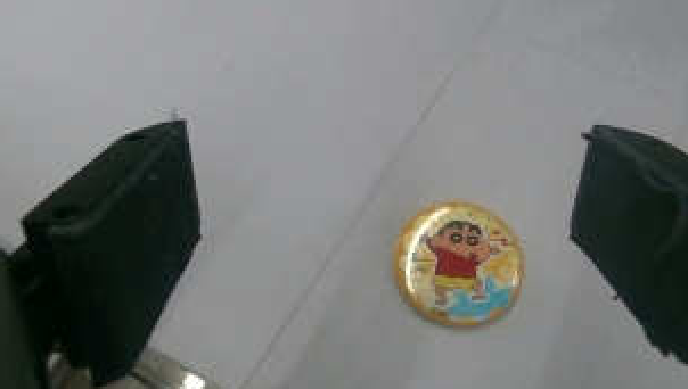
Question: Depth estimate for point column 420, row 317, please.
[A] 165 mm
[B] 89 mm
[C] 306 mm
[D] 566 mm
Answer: A

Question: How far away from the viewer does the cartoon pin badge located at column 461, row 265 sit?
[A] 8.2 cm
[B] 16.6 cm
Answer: B

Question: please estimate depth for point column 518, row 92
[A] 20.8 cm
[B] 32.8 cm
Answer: A

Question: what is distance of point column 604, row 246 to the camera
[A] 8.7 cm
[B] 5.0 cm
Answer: A

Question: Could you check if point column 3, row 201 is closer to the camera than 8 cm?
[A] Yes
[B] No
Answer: B

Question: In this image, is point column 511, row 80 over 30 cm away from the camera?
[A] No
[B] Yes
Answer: A

